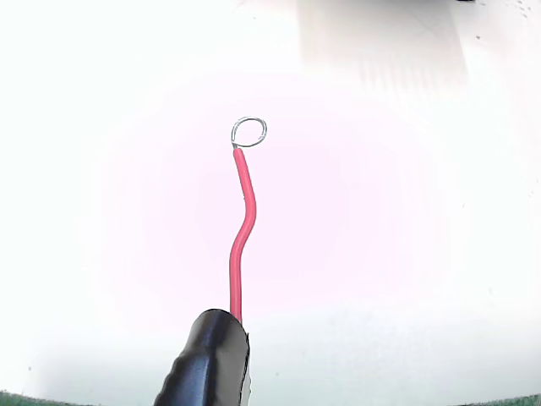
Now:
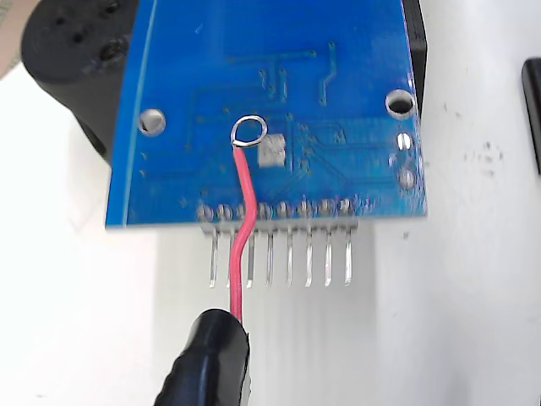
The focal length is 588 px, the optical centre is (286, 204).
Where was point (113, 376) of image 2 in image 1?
[274, 113]
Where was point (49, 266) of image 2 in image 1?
[208, 43]
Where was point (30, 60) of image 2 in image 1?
out of view
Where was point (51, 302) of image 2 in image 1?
[211, 66]
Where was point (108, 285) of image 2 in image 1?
[267, 54]
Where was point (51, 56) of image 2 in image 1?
out of view
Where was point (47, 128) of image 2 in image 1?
out of view
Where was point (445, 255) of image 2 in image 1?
[507, 57]
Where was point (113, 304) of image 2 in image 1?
[273, 65]
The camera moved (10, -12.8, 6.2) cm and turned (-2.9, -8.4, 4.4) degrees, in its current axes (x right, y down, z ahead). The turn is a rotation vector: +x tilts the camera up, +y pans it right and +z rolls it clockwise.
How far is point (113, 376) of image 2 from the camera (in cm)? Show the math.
In image 1: (274, 113)
Lens distortion: too large to triangulate
Depth ≈ 21.4 cm
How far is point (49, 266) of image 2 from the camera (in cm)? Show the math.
In image 1: (208, 43)
Lens distortion: too large to triangulate
Depth ≈ 23.7 cm
